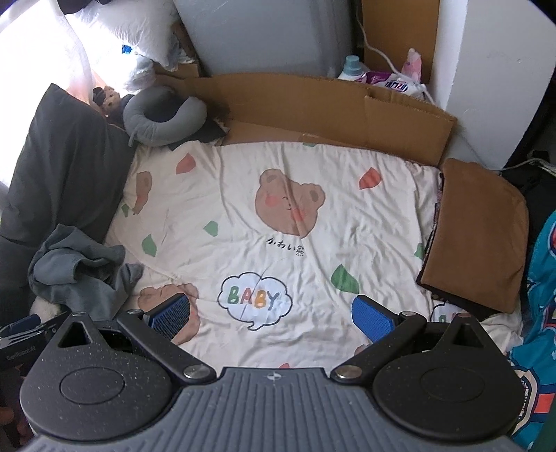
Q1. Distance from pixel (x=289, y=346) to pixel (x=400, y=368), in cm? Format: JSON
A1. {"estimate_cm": 53.8}

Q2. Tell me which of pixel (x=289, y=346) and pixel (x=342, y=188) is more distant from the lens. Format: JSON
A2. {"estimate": "pixel (x=342, y=188)"}

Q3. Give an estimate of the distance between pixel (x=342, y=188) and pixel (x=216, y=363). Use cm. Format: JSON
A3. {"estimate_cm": 55.4}

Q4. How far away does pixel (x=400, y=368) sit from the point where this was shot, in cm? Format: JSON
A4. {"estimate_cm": 5.5}

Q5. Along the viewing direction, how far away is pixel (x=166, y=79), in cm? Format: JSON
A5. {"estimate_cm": 76.6}

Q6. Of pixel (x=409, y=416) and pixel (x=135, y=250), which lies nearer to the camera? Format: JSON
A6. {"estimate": "pixel (x=409, y=416)"}

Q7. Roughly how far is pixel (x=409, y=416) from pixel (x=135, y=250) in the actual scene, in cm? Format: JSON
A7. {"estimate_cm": 84.6}

